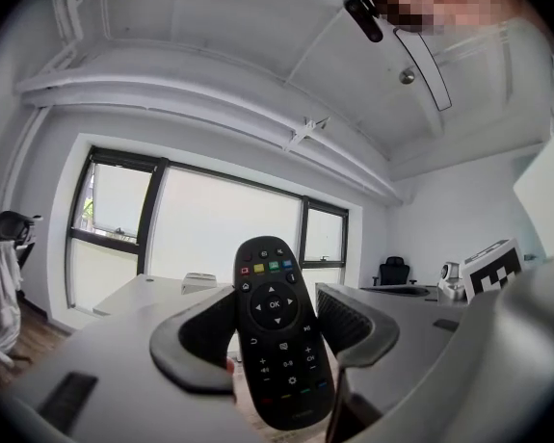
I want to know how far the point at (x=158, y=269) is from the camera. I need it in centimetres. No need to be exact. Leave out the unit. 111
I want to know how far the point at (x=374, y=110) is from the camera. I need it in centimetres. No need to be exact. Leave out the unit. 171
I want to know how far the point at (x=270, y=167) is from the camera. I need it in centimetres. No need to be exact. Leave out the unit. 135
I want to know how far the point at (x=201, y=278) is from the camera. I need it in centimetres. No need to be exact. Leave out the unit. 82
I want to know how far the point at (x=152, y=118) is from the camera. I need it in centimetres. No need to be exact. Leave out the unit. 85
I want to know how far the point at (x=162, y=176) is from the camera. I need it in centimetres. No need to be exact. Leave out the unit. 111
